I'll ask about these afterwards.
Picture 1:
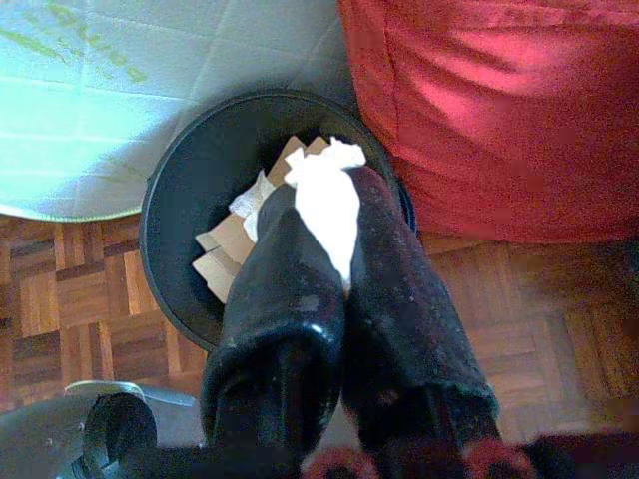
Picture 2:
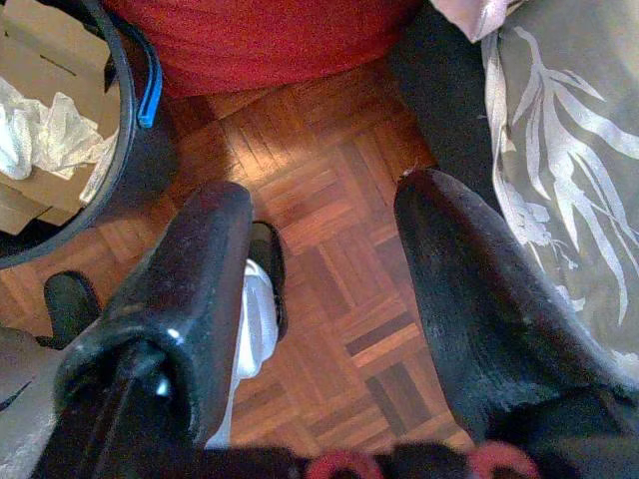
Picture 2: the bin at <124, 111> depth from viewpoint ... 0.359 meters
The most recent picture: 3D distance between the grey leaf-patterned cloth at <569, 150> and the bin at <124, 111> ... 0.377 meters
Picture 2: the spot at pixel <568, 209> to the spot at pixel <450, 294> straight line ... 0.336 meters
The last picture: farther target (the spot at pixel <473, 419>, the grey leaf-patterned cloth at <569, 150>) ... the grey leaf-patterned cloth at <569, 150>
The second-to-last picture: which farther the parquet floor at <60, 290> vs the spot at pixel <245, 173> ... the parquet floor at <60, 290>
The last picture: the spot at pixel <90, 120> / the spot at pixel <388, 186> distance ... 0.431 meters
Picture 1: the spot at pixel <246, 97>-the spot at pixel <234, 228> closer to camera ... the spot at pixel <246, 97>
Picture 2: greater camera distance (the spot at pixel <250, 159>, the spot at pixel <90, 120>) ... the spot at pixel <250, 159>
